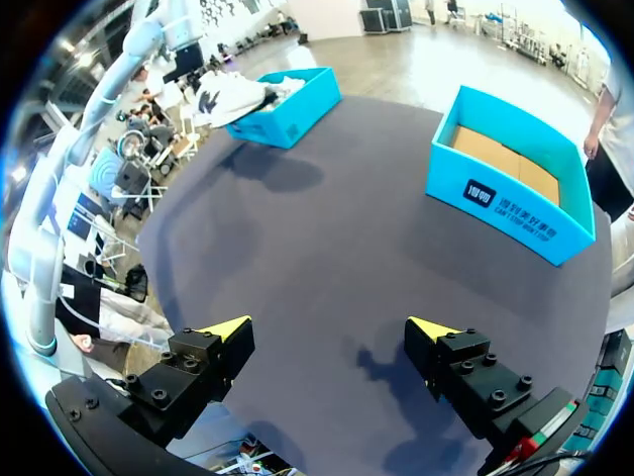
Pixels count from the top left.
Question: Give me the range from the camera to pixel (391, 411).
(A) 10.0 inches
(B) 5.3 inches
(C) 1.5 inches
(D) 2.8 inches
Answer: A

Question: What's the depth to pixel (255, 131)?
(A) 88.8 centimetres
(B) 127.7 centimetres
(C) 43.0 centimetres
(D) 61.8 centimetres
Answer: D

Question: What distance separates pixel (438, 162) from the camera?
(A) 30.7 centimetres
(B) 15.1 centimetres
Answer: A

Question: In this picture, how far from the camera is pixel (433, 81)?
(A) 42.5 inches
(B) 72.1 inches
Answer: B

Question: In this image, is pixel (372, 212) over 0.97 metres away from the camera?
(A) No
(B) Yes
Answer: A

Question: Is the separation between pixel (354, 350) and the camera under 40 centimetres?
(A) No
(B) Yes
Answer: B

